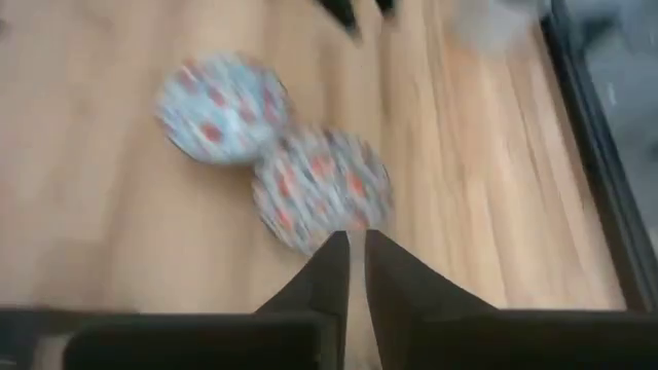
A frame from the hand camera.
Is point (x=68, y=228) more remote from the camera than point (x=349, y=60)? no
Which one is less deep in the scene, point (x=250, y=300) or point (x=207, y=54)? point (x=250, y=300)
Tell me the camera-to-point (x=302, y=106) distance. 39.2 cm
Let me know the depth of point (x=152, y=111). 36.7 cm
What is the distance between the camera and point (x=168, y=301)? 29.7 cm
